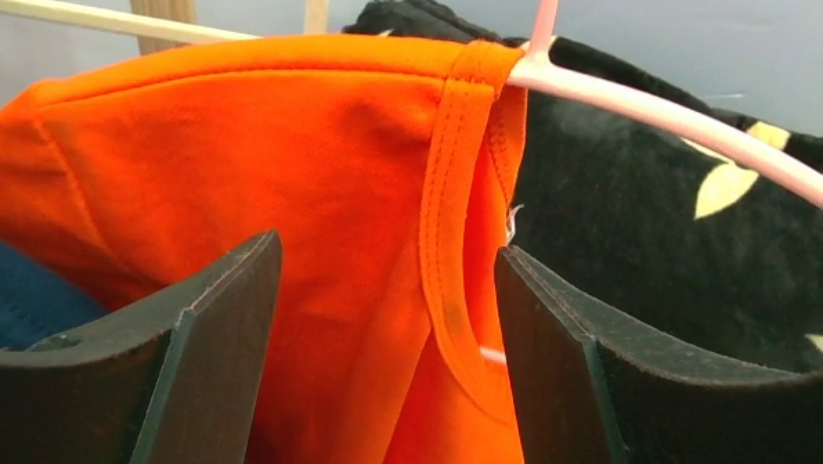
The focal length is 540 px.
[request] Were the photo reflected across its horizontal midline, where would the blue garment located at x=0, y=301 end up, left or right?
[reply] left
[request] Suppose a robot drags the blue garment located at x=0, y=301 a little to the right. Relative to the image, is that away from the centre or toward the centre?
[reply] toward the centre
